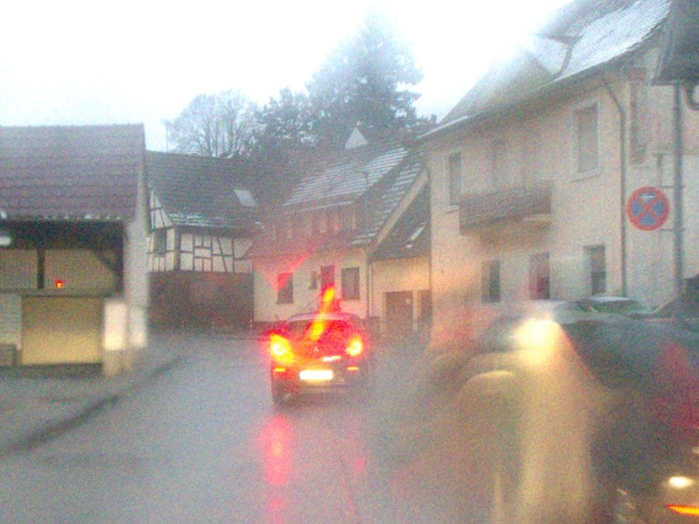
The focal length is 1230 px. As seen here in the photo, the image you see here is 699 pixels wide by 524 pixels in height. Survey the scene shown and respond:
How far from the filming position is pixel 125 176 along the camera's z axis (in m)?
29.0

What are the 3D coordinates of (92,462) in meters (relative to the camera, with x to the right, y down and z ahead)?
(-2.74, 2.04, 12.93)

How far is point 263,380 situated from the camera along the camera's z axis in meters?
19.7

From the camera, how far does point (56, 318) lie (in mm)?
32035

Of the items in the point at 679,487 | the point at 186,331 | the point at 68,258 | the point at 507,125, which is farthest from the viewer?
the point at 186,331

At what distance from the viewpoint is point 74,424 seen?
55.9 feet

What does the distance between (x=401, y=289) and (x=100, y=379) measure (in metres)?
26.2

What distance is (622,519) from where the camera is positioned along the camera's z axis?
7.58m

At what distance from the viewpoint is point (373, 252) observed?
53570mm

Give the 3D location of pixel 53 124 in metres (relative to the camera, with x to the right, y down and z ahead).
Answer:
(-7.30, -3.24, 30.24)

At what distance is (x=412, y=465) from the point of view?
1210 cm

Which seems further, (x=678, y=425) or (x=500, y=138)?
(x=500, y=138)

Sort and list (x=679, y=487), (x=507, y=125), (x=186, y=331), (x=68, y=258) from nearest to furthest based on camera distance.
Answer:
(x=679, y=487), (x=68, y=258), (x=507, y=125), (x=186, y=331)

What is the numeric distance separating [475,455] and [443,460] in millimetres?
415

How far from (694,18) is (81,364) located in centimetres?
2056

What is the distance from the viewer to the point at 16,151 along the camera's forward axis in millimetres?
29594

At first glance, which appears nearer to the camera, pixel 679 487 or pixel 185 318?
pixel 679 487

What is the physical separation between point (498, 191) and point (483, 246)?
124 inches

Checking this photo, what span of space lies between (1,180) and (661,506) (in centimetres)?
2398

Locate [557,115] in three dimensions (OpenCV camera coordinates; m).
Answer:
(5.56, -3.72, 33.33)

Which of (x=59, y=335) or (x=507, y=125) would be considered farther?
(x=507, y=125)

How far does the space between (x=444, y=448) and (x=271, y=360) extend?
246 inches

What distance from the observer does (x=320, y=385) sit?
1965 cm
